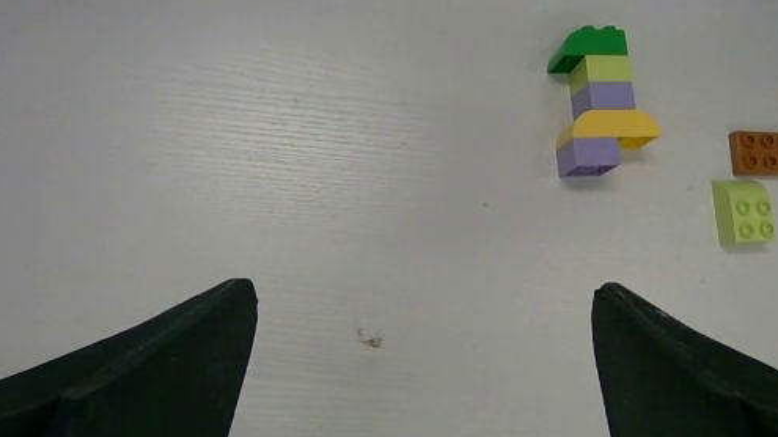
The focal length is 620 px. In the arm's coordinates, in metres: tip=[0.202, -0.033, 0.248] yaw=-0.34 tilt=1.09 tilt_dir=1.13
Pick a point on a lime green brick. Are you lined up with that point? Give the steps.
Lime green brick: at (742, 205)
Where the gripper would land if lowered vertically: (359, 324)
Error right in the image ≈ 0.260 m
Error up in the image ≈ 0.083 m
Image right, in the arm's axes = (cos(yaw), sin(yaw)) = (cos(-0.34), sin(-0.34)) = (0.943, -0.333)
Image up, in the arm's axes = (-sin(yaw), cos(yaw)) = (0.333, 0.943)
Move = error right × image right + error up × image up = 0.260 × (0.943, -0.333) + 0.083 × (0.333, 0.943) = (0.273, -0.008) m
New position = tip + move = (0.202, -0.033) + (0.273, -0.008) = (0.475, -0.041) m
Distance to move = √(0.273² + (-0.008)²) = 0.273 m
Lined up (within 0.02 m)? 0.273 ≥ 0.02, so no
